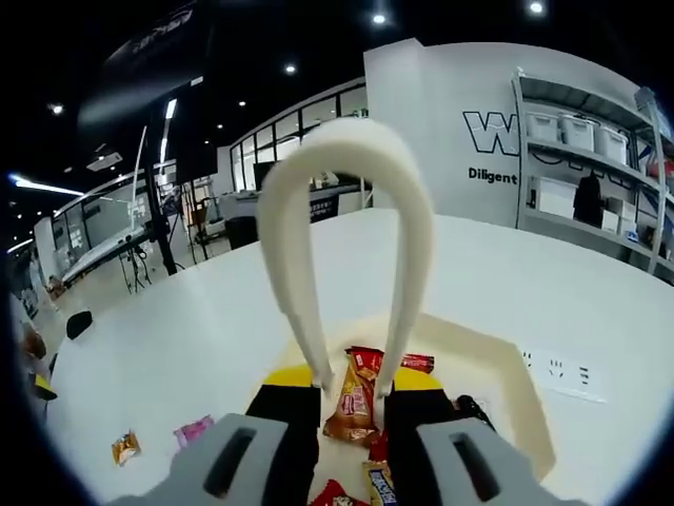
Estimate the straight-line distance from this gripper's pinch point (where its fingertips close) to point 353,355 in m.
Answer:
0.046

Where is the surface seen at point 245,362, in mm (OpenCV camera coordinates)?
(-106, 99, 195)

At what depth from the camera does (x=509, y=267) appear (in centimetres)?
33.9

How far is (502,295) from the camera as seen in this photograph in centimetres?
26.0

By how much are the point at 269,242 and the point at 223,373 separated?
201 millimetres

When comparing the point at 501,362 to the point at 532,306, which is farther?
the point at 532,306

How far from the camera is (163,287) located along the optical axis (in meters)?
0.357

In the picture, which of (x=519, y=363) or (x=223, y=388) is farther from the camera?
(x=223, y=388)

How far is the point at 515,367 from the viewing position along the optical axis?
0.412 ft

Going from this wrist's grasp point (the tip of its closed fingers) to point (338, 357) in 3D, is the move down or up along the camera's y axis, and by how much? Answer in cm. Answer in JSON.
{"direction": "down", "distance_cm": 2.4}

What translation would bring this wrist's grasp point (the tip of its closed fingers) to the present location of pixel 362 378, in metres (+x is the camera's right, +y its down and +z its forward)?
(-0.002, 0.028, 0.020)

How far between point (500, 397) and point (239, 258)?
0.534m

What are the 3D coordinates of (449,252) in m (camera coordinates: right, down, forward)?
(0.205, -0.027, 0.424)

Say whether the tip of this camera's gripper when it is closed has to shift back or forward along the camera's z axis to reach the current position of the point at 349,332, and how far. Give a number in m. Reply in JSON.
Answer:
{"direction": "forward", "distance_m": 0.071}

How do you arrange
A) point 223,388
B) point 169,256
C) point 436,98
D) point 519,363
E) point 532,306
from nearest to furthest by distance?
1. point 519,363
2. point 223,388
3. point 532,306
4. point 169,256
5. point 436,98

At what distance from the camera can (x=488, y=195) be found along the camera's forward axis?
1865 mm

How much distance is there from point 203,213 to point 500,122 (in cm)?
466.9

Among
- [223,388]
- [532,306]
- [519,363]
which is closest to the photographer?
[519,363]

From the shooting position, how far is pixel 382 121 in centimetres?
205.5

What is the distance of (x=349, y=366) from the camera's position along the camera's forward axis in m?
0.162

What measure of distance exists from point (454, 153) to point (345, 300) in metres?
2.297

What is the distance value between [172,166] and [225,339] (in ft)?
18.355

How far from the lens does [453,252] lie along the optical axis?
42.3 centimetres

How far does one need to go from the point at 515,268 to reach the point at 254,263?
20.78 inches

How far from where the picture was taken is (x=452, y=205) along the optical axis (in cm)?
214.5

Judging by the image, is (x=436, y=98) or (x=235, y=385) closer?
(x=235, y=385)

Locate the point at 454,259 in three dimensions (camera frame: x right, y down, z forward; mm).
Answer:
(198, -11, 386)
